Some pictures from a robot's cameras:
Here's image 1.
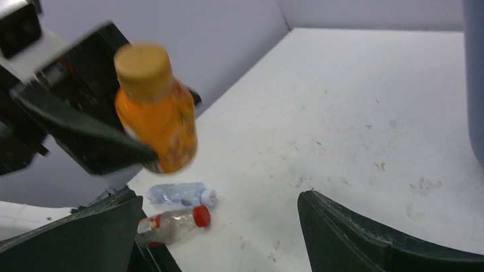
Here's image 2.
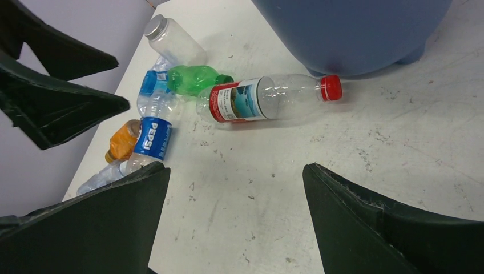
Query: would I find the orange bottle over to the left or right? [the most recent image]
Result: left
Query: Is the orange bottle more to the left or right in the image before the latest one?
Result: left
